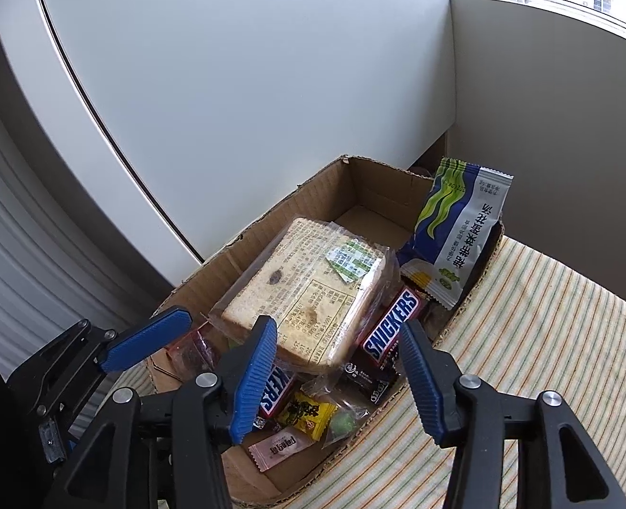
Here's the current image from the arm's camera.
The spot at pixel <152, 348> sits 14 cm from the camera.
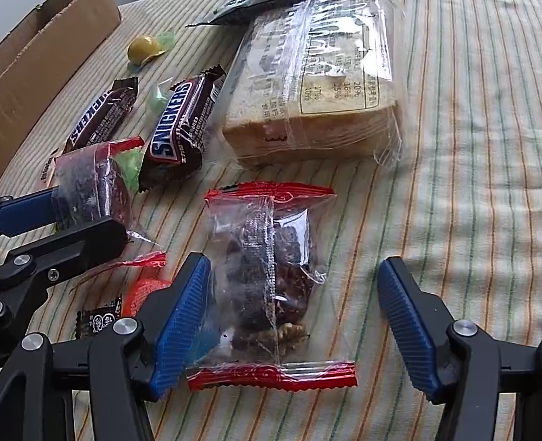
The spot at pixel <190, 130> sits 16 cm from the camera.
